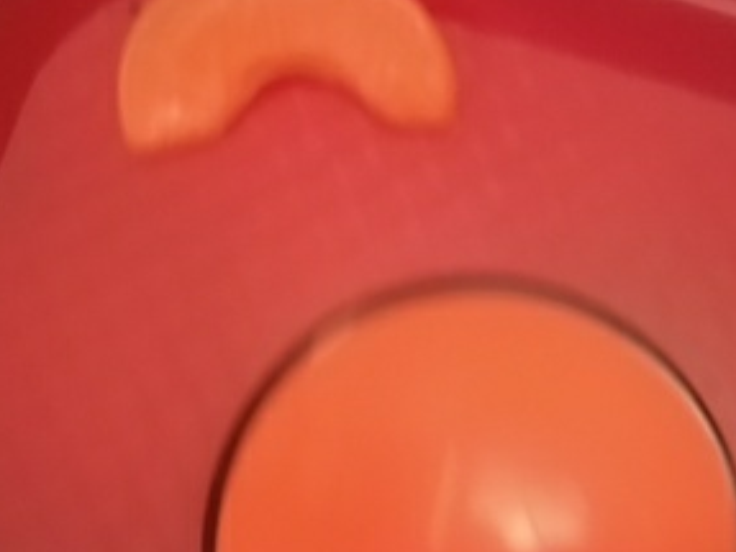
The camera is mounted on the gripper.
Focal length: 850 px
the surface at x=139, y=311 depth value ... 156 millimetres.
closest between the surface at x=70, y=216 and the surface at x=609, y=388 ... The surface at x=609, y=388.
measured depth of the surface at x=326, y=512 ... 110 millimetres.
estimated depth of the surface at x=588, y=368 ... 112 millimetres.
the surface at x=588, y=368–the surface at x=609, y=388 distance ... 4 millimetres.
